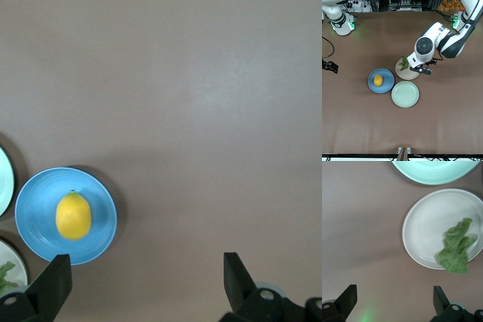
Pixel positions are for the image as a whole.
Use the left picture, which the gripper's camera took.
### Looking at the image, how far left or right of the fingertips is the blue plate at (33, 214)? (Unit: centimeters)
24.4 left

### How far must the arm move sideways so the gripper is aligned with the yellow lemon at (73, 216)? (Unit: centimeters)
14.6 left

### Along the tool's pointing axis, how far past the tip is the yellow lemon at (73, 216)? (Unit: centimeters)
28.6

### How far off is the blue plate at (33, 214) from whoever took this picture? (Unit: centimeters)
50.3

